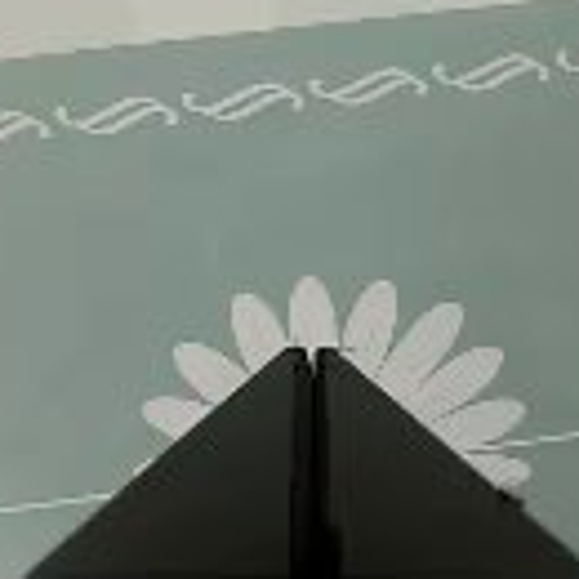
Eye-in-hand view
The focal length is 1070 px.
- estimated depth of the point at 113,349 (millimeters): 316
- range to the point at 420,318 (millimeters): 321
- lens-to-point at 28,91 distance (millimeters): 292
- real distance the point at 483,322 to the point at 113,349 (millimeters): 110
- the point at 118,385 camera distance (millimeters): 319
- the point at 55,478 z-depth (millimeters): 326
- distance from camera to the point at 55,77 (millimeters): 291
